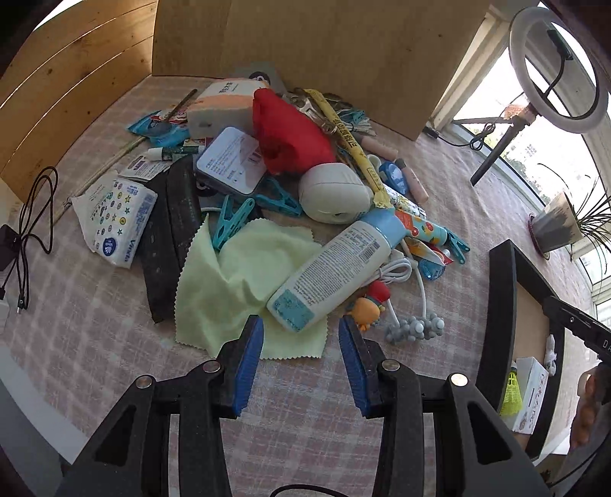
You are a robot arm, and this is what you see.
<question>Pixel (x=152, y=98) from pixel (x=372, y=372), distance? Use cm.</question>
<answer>About 47.6 centimetres.</answer>
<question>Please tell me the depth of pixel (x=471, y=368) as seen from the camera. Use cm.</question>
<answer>22.0 centimetres from the camera.</answer>
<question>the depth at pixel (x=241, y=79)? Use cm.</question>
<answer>The depth is 24.3 centimetres.</answer>
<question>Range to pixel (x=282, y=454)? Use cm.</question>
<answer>I'd say 15.5 centimetres.</answer>
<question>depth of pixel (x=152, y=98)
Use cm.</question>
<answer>The depth is 27.6 centimetres.</answer>
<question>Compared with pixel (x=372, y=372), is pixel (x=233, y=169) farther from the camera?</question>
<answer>Yep</answer>
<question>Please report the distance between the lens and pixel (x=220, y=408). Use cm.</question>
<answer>Roughly 6.2 centimetres from the viewpoint.</answer>
